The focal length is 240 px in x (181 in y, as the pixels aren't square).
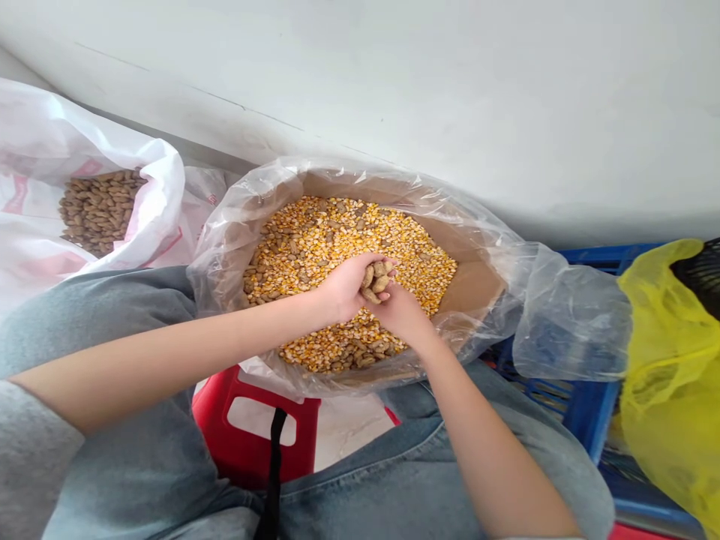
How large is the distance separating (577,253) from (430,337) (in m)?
0.40

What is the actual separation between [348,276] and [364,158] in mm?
307

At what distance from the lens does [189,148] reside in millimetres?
496

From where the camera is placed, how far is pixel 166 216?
0.940 feet

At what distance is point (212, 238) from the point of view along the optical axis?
0.30 meters

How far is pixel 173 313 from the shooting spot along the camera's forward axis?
211mm

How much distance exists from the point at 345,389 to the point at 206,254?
1.131 feet

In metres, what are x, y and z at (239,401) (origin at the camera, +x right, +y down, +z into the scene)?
(-0.332, 0.481, 0.608)

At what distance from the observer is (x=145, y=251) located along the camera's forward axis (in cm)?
29.3

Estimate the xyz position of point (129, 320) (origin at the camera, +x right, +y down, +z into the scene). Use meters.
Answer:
(-0.182, 0.054, 0.161)

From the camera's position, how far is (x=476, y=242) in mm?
464

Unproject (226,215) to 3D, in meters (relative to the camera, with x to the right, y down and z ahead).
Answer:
(-0.182, -0.099, 0.296)

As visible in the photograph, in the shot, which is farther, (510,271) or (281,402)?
(281,402)

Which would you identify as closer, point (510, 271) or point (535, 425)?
point (535, 425)

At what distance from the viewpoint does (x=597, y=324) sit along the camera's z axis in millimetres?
377

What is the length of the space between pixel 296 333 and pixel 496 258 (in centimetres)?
38.4

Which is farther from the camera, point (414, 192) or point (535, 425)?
point (414, 192)

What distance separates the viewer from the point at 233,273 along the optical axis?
326 mm

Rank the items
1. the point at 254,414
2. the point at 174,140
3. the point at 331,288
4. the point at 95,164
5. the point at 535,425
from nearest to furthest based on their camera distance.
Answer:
the point at 331,288 → the point at 535,425 → the point at 95,164 → the point at 174,140 → the point at 254,414

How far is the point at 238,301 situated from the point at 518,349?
0.41 m

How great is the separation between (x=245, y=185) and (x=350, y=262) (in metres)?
0.23

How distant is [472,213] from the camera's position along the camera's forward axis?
1.403ft

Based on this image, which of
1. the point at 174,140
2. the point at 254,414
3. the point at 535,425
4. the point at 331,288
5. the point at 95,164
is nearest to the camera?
the point at 331,288
